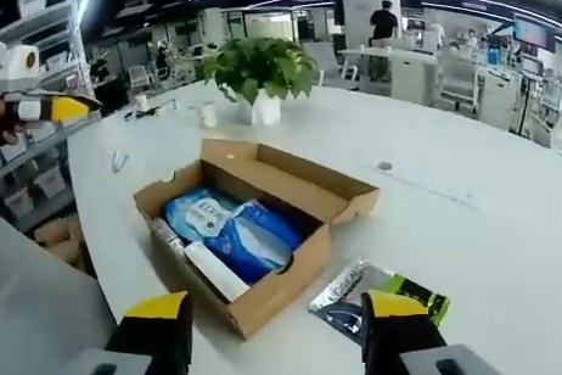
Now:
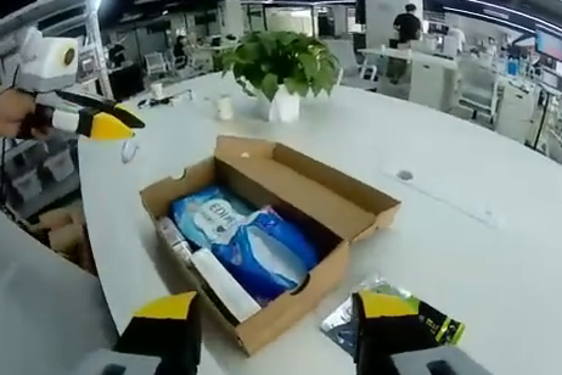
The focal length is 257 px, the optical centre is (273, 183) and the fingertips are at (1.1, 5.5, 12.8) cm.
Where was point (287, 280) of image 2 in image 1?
[274, 262]
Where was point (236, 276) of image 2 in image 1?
[227, 263]
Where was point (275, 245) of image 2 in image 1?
[262, 233]
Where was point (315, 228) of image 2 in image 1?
[298, 216]
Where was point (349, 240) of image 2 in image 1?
[329, 223]
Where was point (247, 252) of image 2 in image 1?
[235, 241]
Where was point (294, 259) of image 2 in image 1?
[280, 244]
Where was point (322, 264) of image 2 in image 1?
[305, 245]
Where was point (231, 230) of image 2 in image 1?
[220, 224]
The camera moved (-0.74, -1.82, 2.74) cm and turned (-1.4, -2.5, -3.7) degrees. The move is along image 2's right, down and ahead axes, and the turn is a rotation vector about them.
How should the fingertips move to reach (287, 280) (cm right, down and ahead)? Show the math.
Same point in image 1: (274, 262)
Lens distortion: small
Corrected for the turn = (274, 262) rotated by (1.4, 2.5, 3.7) degrees = (280, 255)
Disparity in y = 255 − 280 = -25 px
Pixels from centre = 255 − 183 = 72 px
Depth = (focal length × move down − pixels from centre × move ahead) / disparity = (257 × (-1.82) − 72 × 2.74) / (-25) = (-467.74 − 197.28) / (-25) = -665.02 / (-25) = 26.6 cm
Right of the camera ≈ 1.6 cm
Down from the camera ≈ 10.5 cm
From the fingertips = (right, down, depth) − fingertips = (1.6, 10.5, 26.6) − (1.1, 5.5, 12.8) = (0.5, 5.0, 13.8) cm
Between the fingers? no
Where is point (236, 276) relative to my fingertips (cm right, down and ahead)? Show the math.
Same point in image 1: (227, 263)
Lens distortion: too large to triangulate
Depth ≈ 27.5 cm
Right of the camera ≈ -4.1 cm
Down from the camera ≈ 10.6 cm
From the fingertips = (right, down, depth) − fingertips = (-4.1, 10.6, 27.5) − (1.1, 5.5, 12.8) = (-5.2, 5.1, 14.7) cm
Between the fingers? no
